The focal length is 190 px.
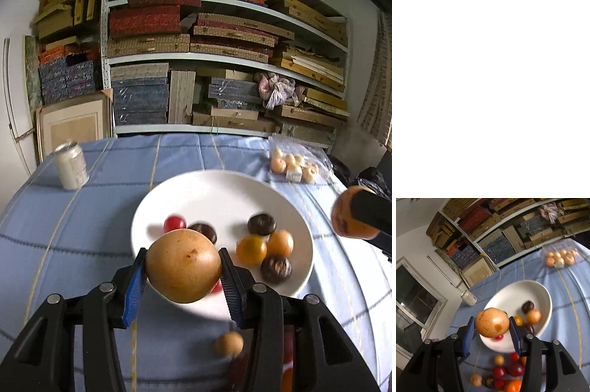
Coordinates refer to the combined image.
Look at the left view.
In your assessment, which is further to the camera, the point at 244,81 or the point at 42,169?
the point at 244,81

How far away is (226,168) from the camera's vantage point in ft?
1.374

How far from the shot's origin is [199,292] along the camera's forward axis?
89mm

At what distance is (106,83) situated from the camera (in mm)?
979

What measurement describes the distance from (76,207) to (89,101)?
1.041 meters

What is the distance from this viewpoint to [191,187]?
32.0cm

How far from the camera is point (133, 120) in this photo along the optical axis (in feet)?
3.911

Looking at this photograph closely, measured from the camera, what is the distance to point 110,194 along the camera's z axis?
32.2 cm

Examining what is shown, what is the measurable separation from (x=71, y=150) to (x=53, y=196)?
106mm

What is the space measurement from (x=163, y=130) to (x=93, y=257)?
1.173 m

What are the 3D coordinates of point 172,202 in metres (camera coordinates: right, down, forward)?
(-0.038, 0.010, 0.295)

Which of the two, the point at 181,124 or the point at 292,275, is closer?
the point at 292,275

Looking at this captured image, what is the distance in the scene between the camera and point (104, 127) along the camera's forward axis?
1.069m

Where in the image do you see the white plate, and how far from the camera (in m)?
(213, 187), 0.330 m

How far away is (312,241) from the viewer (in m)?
0.221

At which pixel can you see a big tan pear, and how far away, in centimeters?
[184, 265], 8.9 centimeters

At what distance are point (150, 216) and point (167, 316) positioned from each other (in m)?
0.140

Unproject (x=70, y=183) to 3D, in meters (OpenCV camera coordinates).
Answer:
(-0.252, -0.028, 0.312)

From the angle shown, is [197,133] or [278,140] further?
[197,133]

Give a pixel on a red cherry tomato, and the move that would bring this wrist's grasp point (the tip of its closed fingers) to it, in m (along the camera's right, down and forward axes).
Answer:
(174,223), offset (-0.019, -0.005, 0.110)
